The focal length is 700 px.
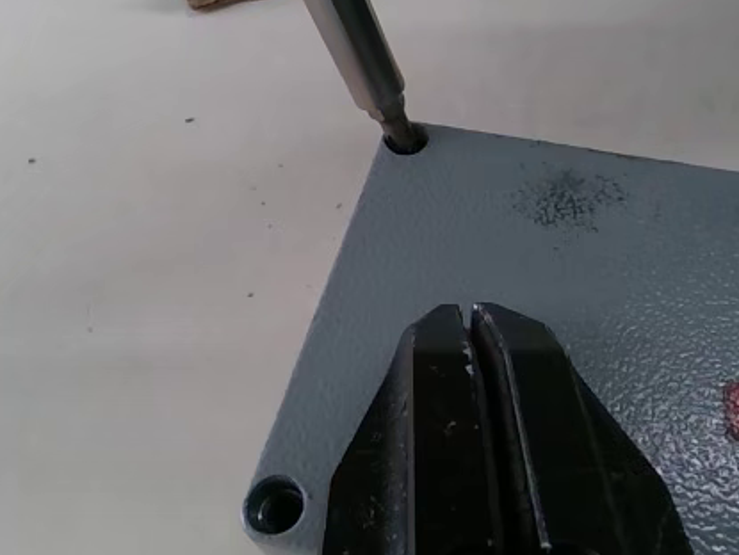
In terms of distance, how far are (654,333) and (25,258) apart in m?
0.161

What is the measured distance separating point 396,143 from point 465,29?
121 millimetres

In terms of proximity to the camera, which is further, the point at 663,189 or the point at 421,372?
the point at 663,189

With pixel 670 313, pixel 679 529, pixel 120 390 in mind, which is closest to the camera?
pixel 679 529

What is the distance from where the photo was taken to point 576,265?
105 mm

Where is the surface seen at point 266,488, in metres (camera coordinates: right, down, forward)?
(-0.013, 0.028, 0.093)

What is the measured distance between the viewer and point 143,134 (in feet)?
0.686

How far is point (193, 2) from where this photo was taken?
0.236 m

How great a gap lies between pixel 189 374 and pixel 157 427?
0.046 feet

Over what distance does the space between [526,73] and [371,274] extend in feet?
0.408

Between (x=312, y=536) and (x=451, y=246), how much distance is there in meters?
0.047

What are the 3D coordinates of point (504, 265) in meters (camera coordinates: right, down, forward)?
(0.021, -0.002, 0.106)

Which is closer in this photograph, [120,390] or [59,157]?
[120,390]

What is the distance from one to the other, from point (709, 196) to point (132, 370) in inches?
5.14

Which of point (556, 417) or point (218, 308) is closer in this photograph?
point (556, 417)

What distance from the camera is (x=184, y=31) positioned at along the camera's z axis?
0.232m

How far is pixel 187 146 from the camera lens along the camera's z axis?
0.205m

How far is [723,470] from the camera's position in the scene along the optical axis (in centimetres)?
8.8

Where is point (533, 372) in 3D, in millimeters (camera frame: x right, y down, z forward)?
(19, 11, 80)

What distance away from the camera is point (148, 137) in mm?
208

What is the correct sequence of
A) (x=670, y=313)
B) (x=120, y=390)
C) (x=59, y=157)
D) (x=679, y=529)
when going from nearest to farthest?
(x=679, y=529) < (x=670, y=313) < (x=120, y=390) < (x=59, y=157)

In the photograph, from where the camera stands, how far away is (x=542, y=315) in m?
0.102

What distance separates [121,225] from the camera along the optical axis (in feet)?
0.631
